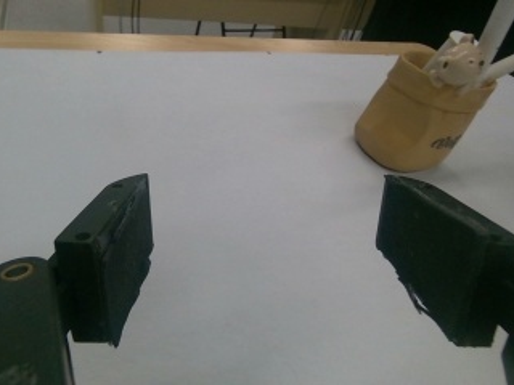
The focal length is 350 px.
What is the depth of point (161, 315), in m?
0.166
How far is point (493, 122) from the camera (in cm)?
40.3
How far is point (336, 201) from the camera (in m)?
0.249
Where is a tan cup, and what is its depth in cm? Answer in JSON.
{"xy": [418, 116], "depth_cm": 25.7}
